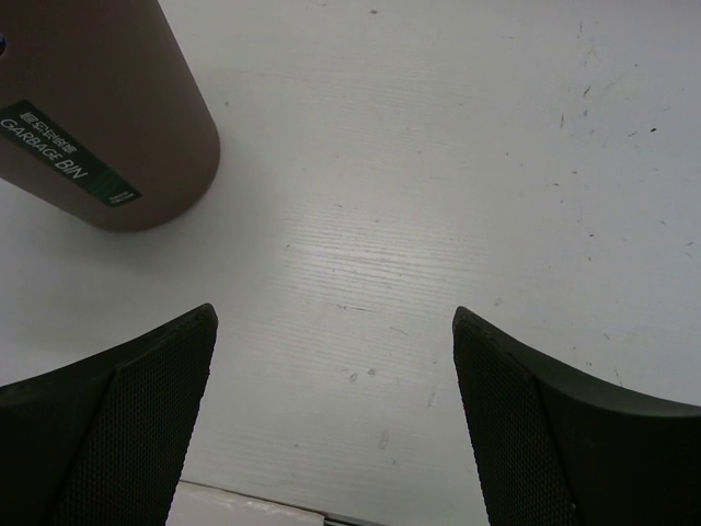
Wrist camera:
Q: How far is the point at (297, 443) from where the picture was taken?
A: 329 mm
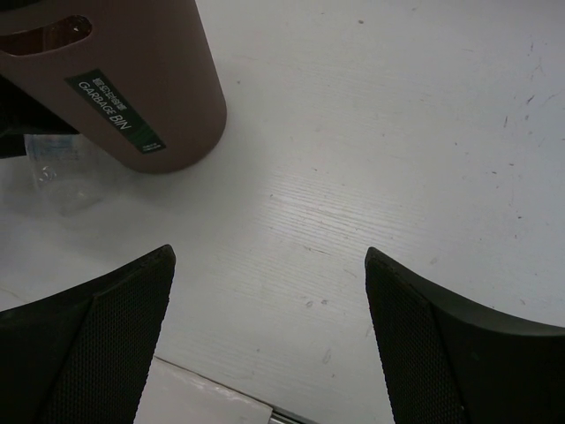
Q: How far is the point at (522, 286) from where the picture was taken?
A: 334 mm
